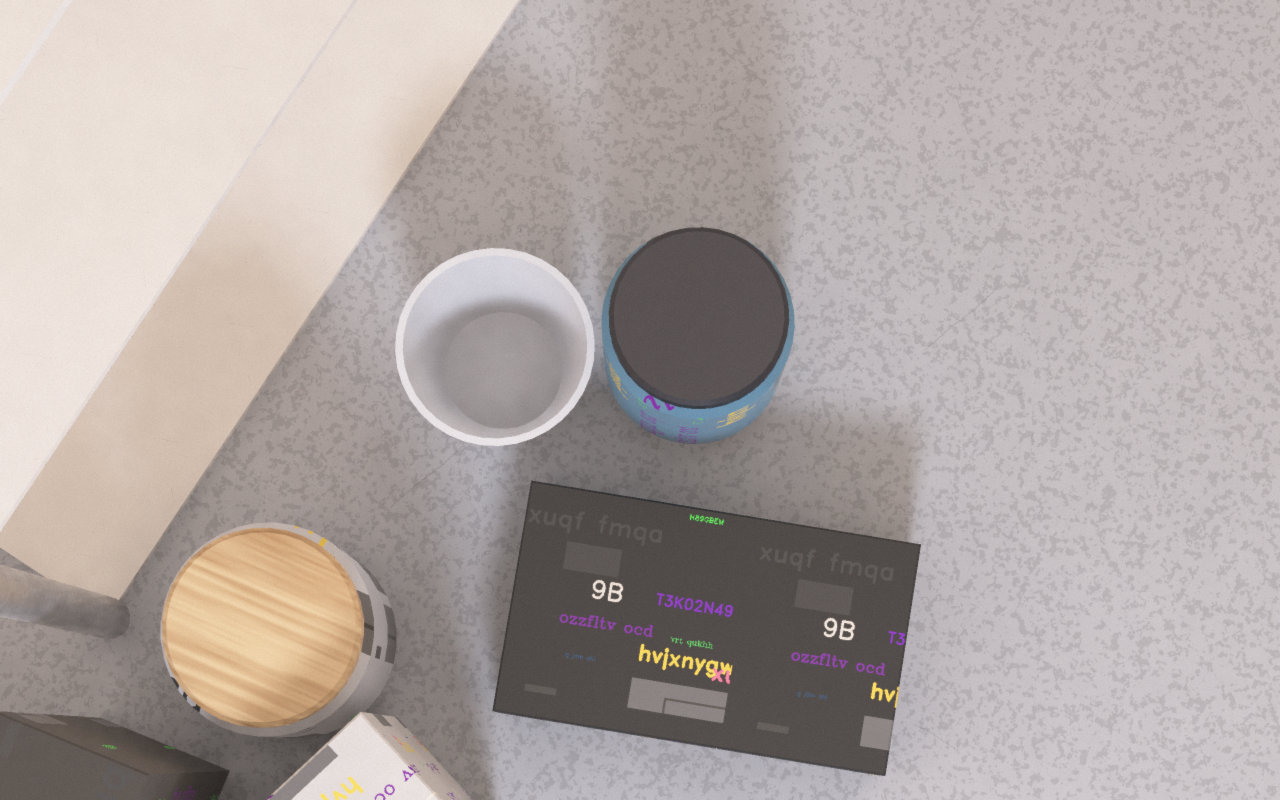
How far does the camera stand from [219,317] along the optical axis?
4.336 feet

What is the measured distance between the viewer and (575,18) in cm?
134.3

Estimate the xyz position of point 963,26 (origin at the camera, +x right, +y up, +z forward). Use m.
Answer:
(0.141, 0.163, 1.342)

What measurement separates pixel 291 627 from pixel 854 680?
0.24 meters

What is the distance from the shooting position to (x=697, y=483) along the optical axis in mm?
1320

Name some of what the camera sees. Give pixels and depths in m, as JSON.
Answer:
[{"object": "cup", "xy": [494, 347], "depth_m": 1.322}]

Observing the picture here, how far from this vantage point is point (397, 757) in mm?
1133

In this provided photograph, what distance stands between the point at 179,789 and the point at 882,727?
28.5cm

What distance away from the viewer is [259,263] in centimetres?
132.4

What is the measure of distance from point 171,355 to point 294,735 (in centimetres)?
18.9

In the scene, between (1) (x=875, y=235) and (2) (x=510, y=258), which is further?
(1) (x=875, y=235)

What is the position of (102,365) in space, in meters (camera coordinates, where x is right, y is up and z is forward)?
(-0.181, 0.012, 1.036)

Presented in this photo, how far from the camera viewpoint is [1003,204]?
1333 millimetres

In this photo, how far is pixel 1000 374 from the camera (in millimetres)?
1325

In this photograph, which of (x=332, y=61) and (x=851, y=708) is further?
(x=332, y=61)

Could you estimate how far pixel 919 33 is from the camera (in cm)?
134.2

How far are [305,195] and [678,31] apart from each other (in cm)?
17.7
